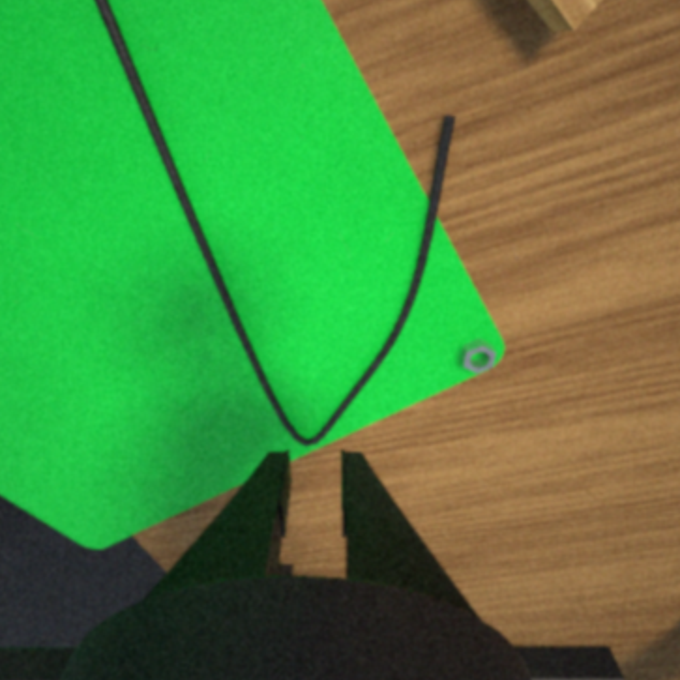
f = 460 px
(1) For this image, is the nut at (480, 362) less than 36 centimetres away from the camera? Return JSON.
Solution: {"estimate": true}
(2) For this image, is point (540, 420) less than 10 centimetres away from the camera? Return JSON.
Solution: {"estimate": false}
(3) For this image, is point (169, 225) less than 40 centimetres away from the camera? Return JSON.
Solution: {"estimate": true}
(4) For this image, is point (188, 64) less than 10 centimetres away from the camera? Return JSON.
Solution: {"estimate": false}
